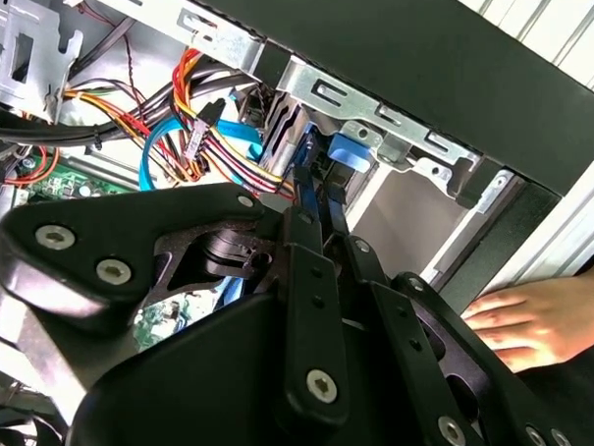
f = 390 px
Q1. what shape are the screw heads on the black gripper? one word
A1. Round

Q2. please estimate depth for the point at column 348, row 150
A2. The depth is 0.152 m.

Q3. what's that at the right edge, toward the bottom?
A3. It's a person's hand.

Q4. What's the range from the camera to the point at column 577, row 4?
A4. 0.292 m from the camera.

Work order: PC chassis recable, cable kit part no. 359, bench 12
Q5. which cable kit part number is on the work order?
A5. The cable kit part number is 359.

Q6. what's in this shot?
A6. A black gripper is reaching into an open computer case full of colored cables and metal brackets, with a person's hand resting at the right.

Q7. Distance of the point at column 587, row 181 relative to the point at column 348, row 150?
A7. They're about 0.330 m apart.

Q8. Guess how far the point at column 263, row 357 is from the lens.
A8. Depth: 0.073 m.

